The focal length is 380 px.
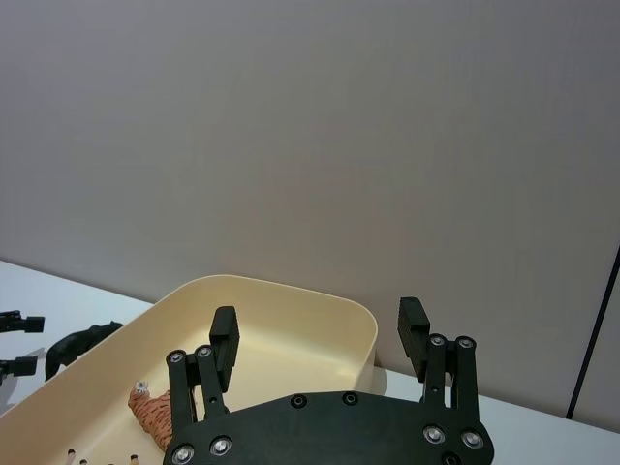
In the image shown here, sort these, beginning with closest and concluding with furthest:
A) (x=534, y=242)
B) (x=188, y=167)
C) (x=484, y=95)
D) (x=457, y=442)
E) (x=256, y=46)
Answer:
(x=457, y=442) → (x=484, y=95) → (x=534, y=242) → (x=256, y=46) → (x=188, y=167)

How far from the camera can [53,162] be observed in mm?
532

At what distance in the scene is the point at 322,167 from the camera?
0.356 m

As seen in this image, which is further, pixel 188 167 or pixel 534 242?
pixel 188 167

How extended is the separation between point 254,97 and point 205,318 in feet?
0.921

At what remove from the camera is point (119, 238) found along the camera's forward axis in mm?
548

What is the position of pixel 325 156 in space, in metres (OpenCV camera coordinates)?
(0.015, -0.070, 0.349)

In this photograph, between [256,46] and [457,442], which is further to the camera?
[256,46]

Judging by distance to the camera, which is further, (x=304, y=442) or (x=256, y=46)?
(x=256, y=46)

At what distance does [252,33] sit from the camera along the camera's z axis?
0.328 metres

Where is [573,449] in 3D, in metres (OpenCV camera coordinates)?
(0.230, 0.188, 0.329)

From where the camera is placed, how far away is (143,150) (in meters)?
0.446

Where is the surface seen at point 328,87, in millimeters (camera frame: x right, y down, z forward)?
(17, -122, 318)

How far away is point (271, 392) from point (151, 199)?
0.276m

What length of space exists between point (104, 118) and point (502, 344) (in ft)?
1.638

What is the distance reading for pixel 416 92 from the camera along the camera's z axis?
0.291 m

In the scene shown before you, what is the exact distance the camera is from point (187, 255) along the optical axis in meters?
0.500

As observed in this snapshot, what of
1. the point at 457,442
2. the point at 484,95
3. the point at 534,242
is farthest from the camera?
the point at 534,242

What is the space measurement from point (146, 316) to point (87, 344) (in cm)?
9.1

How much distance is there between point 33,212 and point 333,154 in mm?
541

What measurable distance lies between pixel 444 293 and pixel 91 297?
531 millimetres

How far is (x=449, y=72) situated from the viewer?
27.8 centimetres

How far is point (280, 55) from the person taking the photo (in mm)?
326
